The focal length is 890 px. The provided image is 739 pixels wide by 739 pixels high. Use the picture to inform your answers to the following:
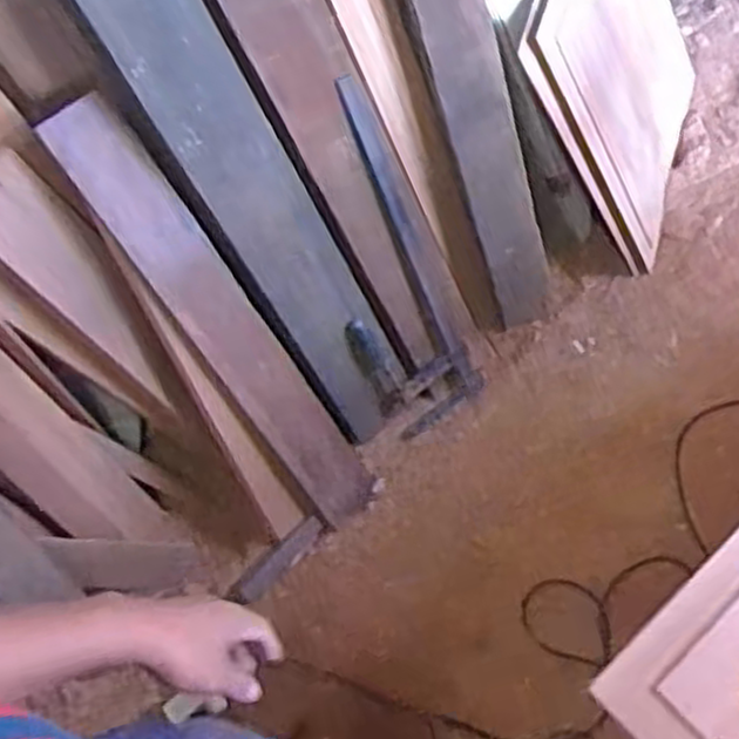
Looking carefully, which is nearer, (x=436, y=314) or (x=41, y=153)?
(x=41, y=153)

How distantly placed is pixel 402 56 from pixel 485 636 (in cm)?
99.6

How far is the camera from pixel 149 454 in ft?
5.826

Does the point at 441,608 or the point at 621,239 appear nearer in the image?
the point at 441,608

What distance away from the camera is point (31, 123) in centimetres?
129.1

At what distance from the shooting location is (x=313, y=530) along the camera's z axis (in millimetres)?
1595

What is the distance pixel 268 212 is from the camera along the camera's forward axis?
147.7cm

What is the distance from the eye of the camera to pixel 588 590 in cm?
151.3

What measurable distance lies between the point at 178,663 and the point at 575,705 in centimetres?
96.9

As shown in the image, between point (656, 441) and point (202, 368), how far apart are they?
2.808ft

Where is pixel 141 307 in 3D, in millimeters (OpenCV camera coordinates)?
(-360, -98, 1425)

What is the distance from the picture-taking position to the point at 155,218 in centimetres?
137.4

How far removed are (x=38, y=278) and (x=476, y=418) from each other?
34.18 inches

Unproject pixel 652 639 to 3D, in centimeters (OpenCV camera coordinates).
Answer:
(25.4, 24.2, 78.2)

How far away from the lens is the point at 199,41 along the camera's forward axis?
1275 millimetres

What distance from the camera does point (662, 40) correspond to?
6.464 feet

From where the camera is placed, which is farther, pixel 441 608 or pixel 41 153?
pixel 441 608

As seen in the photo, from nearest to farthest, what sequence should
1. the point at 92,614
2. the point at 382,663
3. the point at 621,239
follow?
the point at 92,614 → the point at 382,663 → the point at 621,239

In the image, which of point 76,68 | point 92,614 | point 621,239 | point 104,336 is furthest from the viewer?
point 621,239

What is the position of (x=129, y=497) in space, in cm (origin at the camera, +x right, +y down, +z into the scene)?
(-42.2, 22.7, 159.6)

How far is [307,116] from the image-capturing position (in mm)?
1376

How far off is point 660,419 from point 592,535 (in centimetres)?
28.4

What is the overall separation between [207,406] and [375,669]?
543 millimetres
